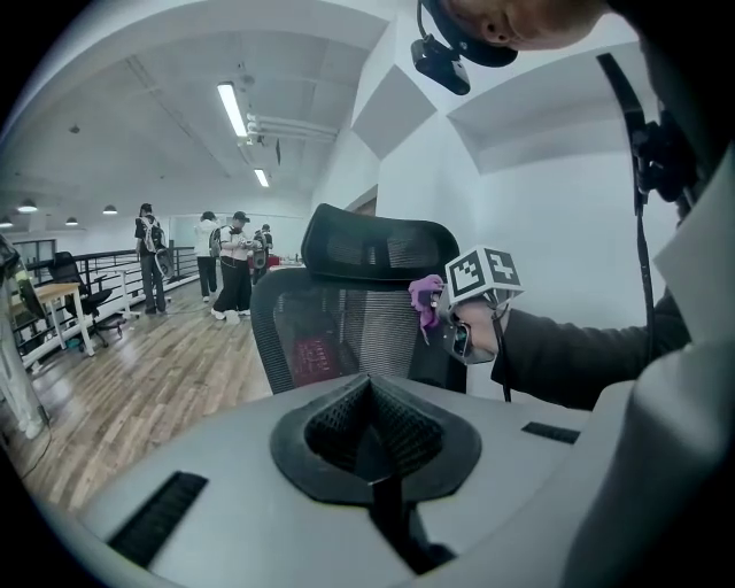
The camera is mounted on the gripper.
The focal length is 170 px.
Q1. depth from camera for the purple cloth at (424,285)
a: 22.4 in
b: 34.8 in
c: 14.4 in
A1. c

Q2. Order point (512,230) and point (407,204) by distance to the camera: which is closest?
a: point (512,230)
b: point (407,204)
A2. a

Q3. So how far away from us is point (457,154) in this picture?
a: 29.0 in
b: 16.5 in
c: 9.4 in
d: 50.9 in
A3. b

